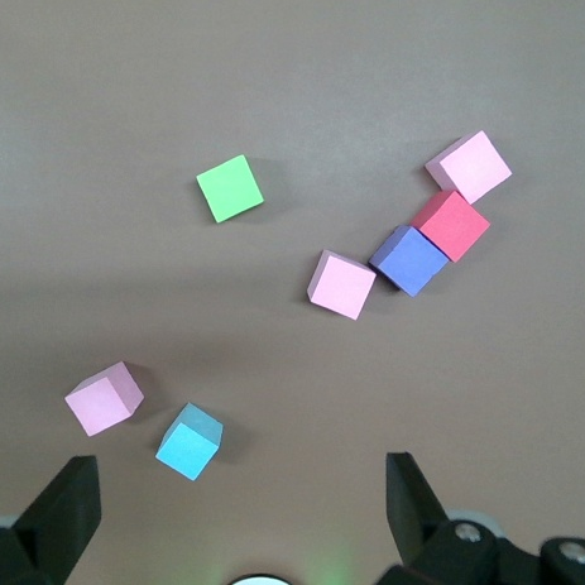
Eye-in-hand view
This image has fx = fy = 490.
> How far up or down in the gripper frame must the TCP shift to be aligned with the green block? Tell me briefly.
Estimate: 0.125 metres up.
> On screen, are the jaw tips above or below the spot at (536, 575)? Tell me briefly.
The jaw tips appear above the spot at (536, 575) in the picture.
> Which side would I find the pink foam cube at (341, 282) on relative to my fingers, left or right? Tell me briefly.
From what I can see, right.
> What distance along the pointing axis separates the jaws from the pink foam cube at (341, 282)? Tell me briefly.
Close to 0.413 metres.
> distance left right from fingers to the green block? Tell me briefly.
Maybe 0.039 metres to the left.
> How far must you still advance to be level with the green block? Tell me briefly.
It's 0.420 metres.
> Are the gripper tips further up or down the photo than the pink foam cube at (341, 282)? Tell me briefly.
In the photo, the gripper tips appear further down.
